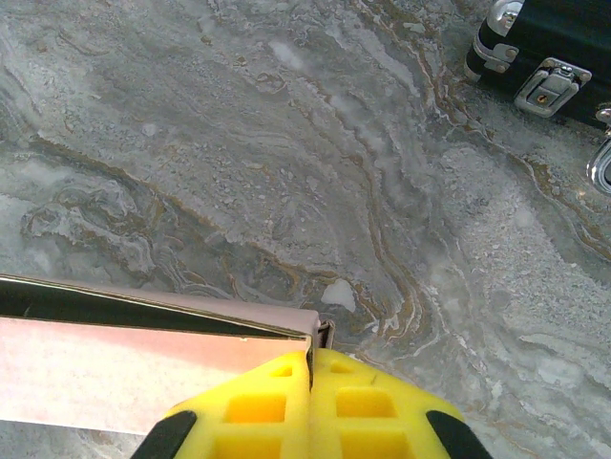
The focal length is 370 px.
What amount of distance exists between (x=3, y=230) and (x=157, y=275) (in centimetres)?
11.9

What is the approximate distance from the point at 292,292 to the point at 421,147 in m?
0.129

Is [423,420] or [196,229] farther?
[196,229]

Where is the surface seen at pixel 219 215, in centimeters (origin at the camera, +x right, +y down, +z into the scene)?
(-5.9, -1.0, 25.0)

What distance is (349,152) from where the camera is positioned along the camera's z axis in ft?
0.835

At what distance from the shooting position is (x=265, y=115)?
266 mm

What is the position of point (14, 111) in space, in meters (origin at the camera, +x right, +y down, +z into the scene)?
(-0.222, -0.090, 0.281)

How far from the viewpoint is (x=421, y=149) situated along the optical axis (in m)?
0.252

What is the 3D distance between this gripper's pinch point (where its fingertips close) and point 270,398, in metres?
0.023

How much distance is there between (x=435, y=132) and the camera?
254mm

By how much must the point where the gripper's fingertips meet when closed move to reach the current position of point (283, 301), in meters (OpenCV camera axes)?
(-0.016, 0.010, 0.141)

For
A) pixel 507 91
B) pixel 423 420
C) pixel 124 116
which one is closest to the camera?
pixel 423 420

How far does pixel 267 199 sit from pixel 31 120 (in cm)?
19.3

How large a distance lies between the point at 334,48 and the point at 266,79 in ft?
0.183

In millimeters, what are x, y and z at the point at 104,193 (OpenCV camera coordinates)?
(-142, -25, 260)

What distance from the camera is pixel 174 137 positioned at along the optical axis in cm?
26.7

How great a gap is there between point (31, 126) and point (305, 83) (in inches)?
8.20

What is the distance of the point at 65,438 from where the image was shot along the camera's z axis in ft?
0.732

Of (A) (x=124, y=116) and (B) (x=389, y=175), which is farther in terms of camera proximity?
(A) (x=124, y=116)

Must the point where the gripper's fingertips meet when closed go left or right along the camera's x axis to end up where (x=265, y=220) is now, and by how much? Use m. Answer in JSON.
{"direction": "left", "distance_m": 0.028}

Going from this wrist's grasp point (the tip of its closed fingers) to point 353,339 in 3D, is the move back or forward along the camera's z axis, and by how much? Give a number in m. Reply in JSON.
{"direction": "forward", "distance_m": 0.132}

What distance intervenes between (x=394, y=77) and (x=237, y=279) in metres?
0.179

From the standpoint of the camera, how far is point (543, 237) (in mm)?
232

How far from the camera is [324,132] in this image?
0.851ft

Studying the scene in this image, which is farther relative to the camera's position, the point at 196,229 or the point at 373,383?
the point at 196,229

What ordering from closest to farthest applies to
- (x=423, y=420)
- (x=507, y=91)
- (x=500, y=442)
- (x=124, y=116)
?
(x=423, y=420) < (x=500, y=442) < (x=507, y=91) < (x=124, y=116)

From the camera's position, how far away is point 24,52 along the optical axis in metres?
0.293
